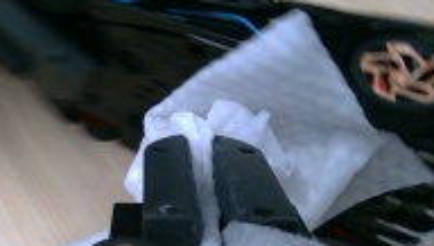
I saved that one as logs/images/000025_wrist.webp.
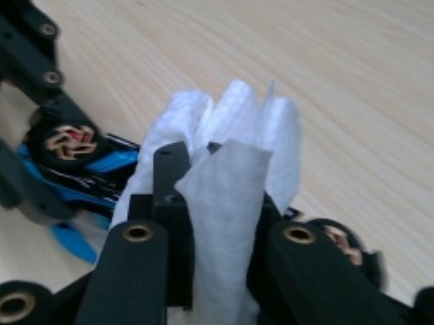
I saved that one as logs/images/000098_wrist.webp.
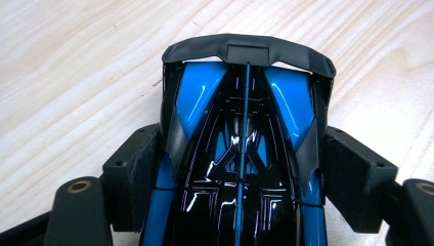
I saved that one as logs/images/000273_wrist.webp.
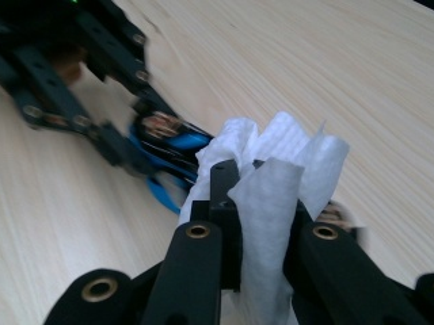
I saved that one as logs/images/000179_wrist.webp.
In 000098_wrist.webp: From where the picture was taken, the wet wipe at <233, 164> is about 6.9 centimeters away.
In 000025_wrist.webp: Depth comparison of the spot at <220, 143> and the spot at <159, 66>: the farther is the spot at <159, 66>.
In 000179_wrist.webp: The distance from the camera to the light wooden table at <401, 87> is 28.4 centimeters.
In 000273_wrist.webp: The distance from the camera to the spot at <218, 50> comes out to 8.3 centimeters.
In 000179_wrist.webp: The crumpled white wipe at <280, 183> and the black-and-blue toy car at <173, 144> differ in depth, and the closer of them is the crumpled white wipe.
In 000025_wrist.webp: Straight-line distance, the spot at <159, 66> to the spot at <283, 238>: 7.8 centimeters.
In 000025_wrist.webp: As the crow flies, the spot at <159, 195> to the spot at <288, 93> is 3.5 centimeters.
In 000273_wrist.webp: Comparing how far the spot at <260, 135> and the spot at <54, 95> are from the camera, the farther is the spot at <54, 95>.
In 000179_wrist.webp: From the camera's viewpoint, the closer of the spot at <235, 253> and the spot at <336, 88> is the spot at <235, 253>.
